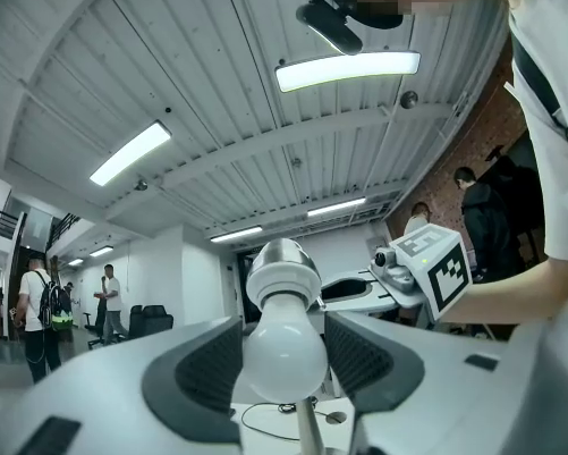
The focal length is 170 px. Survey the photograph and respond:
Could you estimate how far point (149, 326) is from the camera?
188.6 centimetres

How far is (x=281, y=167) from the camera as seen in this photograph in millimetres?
2579

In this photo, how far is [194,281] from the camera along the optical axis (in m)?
3.27

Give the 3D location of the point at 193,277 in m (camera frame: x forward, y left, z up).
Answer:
(3.286, 1.913, -1.049)

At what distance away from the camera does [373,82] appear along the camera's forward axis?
1435 mm

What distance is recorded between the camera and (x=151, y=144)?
4.033 ft

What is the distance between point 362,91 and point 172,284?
432.2 centimetres

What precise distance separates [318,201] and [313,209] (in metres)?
0.43

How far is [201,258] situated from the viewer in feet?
12.22

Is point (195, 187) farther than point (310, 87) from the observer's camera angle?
Yes

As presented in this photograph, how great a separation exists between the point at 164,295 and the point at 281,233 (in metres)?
3.25

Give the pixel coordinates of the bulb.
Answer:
(286,347)

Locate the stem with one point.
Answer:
(312, 452)

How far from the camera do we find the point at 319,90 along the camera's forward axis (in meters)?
1.51

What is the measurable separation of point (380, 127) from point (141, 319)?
14.890ft

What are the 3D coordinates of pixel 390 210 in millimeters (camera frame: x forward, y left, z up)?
(4251, -2929, 477)

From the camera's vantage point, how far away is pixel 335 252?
15.456ft

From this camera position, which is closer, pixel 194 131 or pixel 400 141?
pixel 194 131

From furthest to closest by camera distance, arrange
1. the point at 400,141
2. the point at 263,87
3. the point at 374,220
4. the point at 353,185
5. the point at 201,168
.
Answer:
the point at 374,220 → the point at 353,185 → the point at 400,141 → the point at 201,168 → the point at 263,87

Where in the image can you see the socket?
(286, 272)
